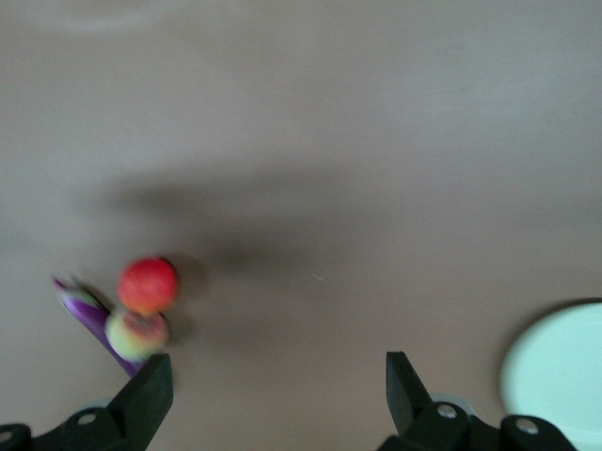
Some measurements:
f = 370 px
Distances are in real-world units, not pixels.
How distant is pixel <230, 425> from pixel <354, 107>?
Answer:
53.5cm.
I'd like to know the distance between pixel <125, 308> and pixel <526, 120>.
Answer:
59.5cm.
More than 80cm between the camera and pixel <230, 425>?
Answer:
No.
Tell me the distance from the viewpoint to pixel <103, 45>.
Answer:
48.6cm.
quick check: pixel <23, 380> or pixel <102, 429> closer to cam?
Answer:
Pixel <102, 429>.
